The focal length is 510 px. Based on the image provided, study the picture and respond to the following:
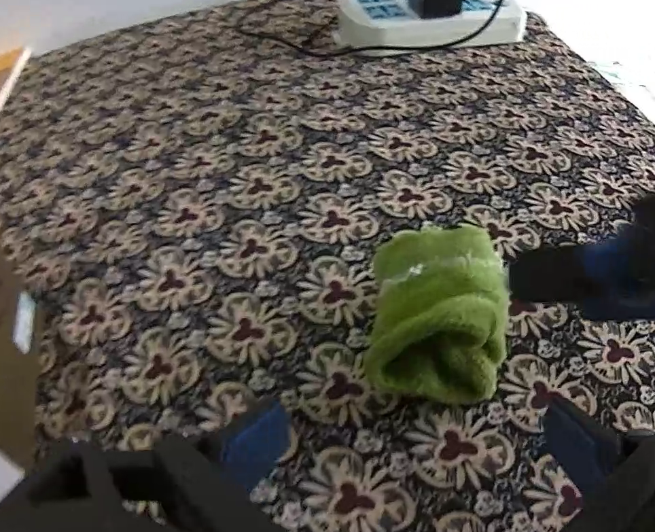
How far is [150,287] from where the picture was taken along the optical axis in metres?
0.262

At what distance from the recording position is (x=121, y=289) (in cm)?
26.2

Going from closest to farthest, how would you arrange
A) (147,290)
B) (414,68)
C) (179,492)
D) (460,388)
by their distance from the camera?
(179,492), (460,388), (147,290), (414,68)

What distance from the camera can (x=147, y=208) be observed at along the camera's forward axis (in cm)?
30.5

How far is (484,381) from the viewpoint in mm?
200

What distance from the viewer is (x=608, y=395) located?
20.2 centimetres

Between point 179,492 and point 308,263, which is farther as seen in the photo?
point 308,263

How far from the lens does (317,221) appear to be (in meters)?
0.286

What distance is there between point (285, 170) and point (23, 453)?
222 mm

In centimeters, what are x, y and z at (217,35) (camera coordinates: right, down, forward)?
(-11.9, -23.0, 46.9)

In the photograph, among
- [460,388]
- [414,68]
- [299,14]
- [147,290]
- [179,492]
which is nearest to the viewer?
[179,492]

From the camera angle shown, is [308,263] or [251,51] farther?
[251,51]

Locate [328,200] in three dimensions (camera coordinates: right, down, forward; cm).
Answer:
(0.0, -3.8, 29.5)

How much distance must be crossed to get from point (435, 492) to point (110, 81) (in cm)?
43.6

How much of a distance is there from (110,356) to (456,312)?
16.9 cm

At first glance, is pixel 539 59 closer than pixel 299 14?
Yes

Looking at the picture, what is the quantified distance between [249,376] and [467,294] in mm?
104

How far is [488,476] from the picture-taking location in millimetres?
185

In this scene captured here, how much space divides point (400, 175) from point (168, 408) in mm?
192

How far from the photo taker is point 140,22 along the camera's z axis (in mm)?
520

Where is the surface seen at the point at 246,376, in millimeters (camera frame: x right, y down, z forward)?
(-37, 49, 224)

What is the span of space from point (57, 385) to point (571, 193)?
1.039 feet

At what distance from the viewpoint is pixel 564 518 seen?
0.170m
